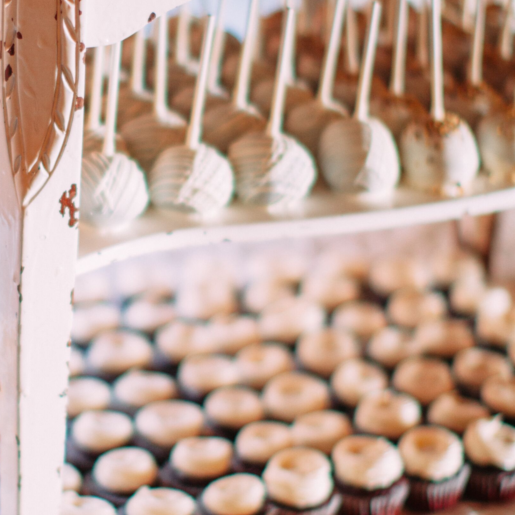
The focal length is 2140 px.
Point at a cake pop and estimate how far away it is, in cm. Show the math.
Location: (272, 148)
Edges: (267, 208), (288, 7)
Apparent size = √((288 − 267)² + (208 − 7)²) = 202 px
Physical size ≈ 11.1 cm
Depth = focal length × physical size ÷ apparent size = 2140 × 11.1 ÷ 202 = 117.6 cm
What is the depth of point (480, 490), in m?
1.256
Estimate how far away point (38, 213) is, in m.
1.044
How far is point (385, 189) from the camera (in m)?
1.202
